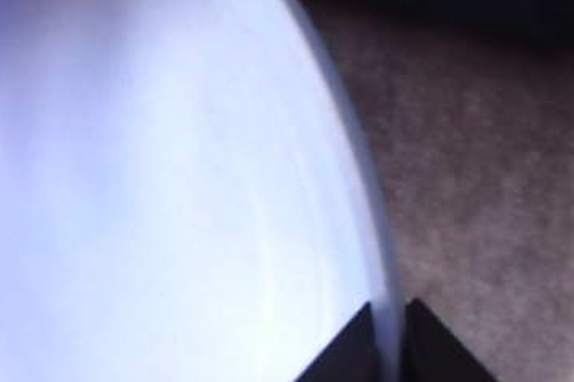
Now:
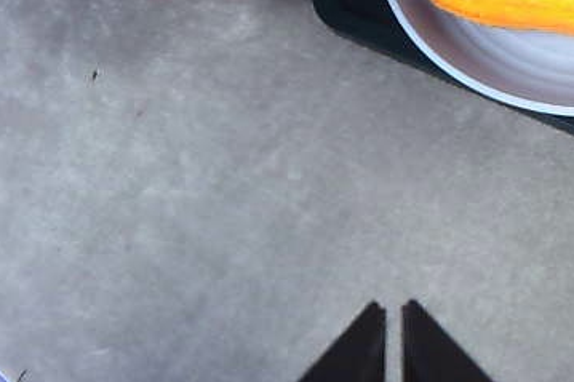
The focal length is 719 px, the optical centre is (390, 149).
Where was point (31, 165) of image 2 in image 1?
out of view
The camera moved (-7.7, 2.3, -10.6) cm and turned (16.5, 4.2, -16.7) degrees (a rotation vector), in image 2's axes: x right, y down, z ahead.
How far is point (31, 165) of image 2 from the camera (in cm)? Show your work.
In image 1: out of view, so can't triangulate
Depth ≈ 39.2 cm
